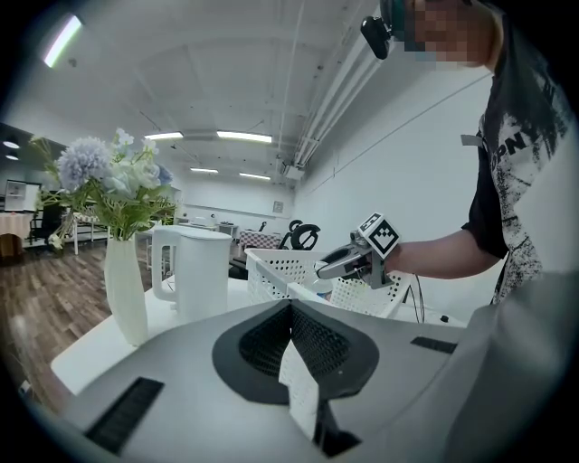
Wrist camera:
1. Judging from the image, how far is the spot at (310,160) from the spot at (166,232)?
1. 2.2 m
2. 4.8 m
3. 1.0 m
2
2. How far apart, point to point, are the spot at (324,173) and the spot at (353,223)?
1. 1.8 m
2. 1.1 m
1
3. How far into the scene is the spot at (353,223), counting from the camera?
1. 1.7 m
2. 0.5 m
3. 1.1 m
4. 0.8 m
1
